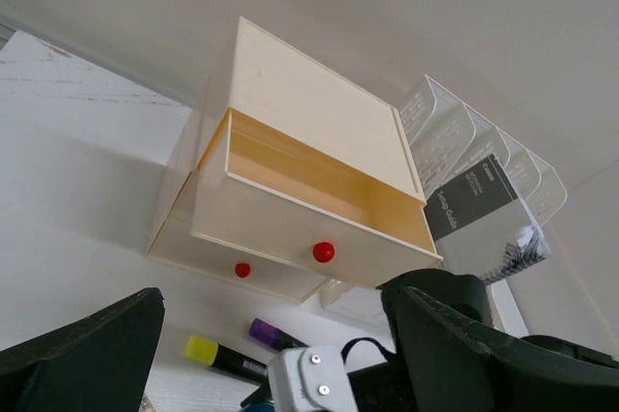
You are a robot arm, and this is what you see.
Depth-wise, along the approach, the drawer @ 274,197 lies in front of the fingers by 139 mm.
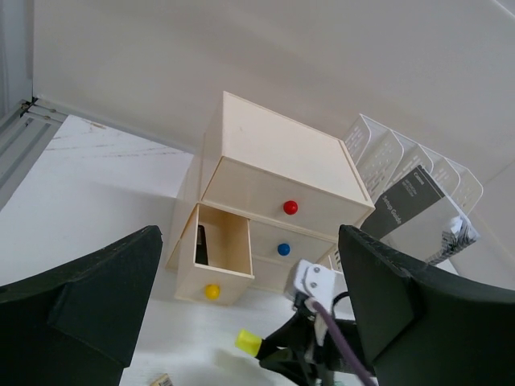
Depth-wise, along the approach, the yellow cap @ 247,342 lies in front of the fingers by 30 mm.
